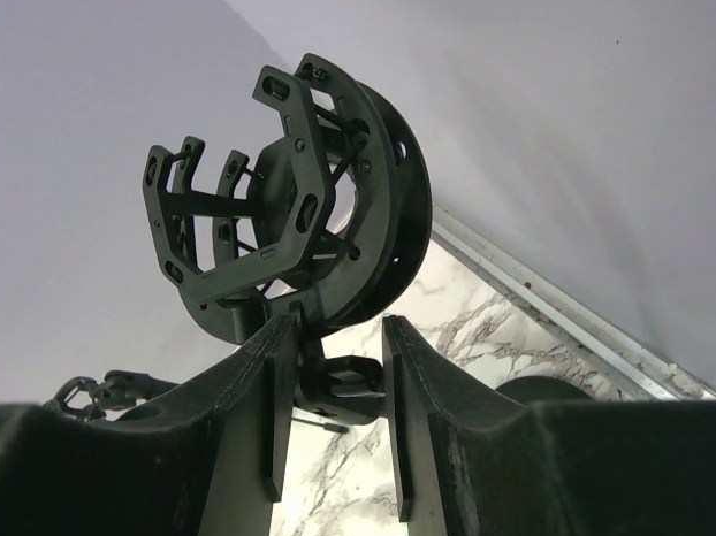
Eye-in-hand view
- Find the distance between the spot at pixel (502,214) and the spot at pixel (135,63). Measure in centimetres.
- roughly 33.2 cm
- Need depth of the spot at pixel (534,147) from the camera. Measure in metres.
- Close to 0.190 m.
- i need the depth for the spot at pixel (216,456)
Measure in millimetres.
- About 67 mm from the camera.
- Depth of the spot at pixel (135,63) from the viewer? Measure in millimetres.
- 384 mm, roughly.
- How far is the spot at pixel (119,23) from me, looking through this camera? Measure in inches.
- About 14.3 in.
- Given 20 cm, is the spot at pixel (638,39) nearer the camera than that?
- Yes.
